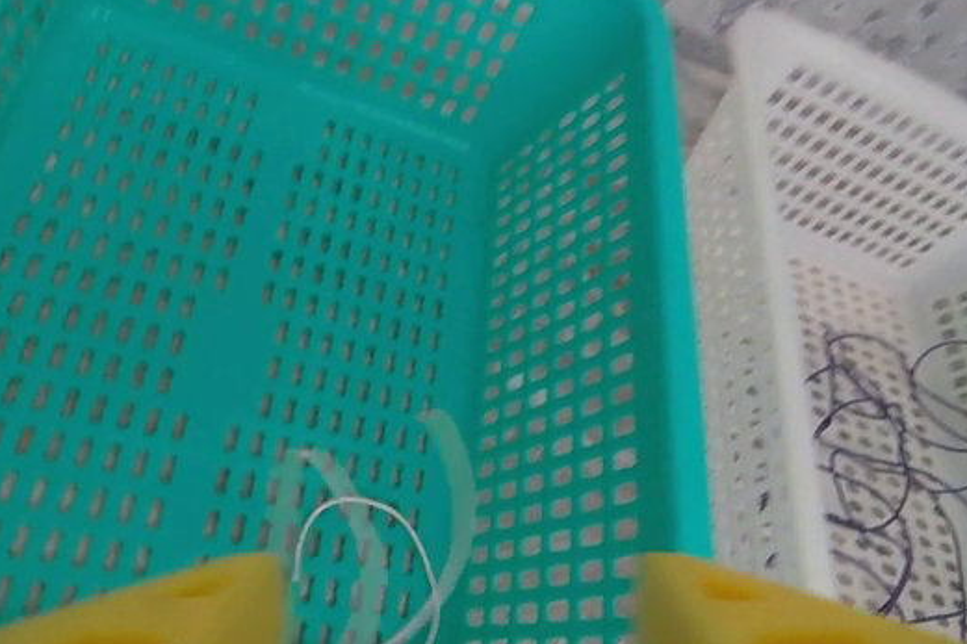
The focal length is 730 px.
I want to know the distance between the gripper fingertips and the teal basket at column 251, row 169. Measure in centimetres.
The teal basket at column 251, row 169 is 25.0cm away.
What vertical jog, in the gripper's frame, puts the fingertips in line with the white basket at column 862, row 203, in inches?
It's 1.8in down.
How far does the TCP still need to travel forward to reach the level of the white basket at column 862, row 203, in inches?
Approx. 13.2in.
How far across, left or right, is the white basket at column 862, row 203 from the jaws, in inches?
Just about 9.1in to the right.
